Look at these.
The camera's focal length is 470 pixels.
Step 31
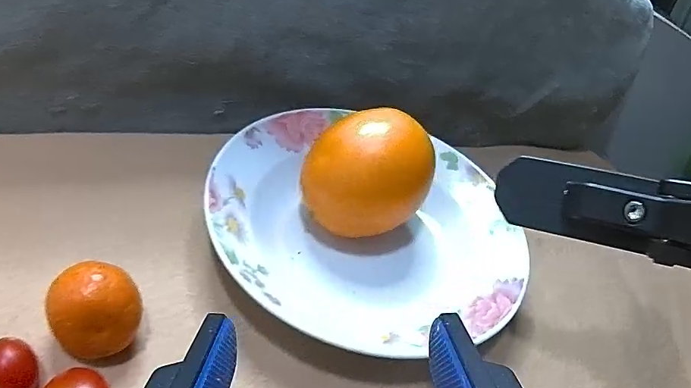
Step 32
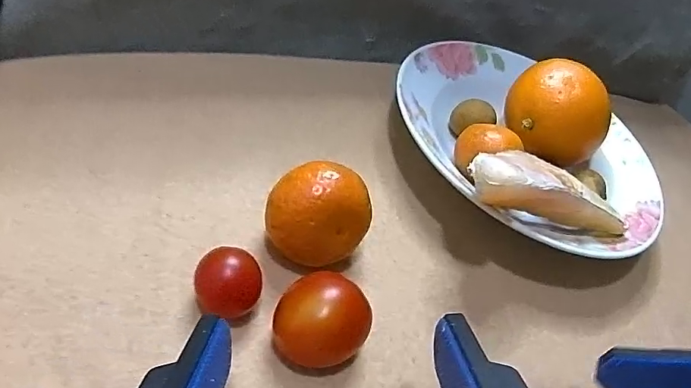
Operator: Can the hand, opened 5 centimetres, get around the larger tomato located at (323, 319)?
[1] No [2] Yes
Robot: 2
